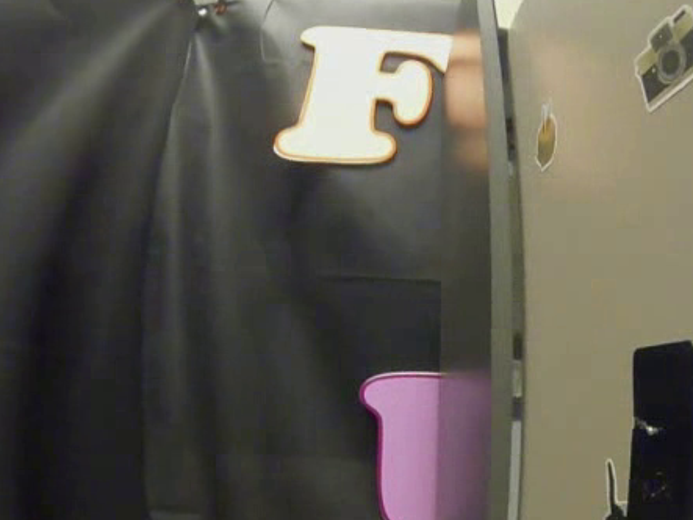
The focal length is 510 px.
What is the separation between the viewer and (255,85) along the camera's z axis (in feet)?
2.562

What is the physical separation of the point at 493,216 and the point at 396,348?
0.370 m

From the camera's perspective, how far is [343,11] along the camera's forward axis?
83.6 centimetres

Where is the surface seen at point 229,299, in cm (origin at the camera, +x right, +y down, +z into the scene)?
(-16.4, 5.9, 68.3)

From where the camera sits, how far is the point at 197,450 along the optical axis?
599 mm

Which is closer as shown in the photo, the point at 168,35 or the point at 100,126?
the point at 100,126

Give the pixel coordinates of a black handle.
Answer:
(667,483)

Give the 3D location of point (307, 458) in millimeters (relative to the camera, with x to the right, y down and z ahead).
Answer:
(-60, 302, 631)

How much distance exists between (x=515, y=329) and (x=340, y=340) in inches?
15.07

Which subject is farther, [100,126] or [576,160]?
[100,126]

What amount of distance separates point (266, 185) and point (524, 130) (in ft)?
1.467

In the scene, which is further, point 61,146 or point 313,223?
point 313,223

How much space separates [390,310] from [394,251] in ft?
0.311

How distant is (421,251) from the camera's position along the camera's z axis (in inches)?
27.34

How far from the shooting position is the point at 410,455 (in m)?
0.628

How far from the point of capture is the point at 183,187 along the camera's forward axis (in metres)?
0.714

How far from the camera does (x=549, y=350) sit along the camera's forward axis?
274 millimetres

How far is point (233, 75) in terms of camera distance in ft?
2.598
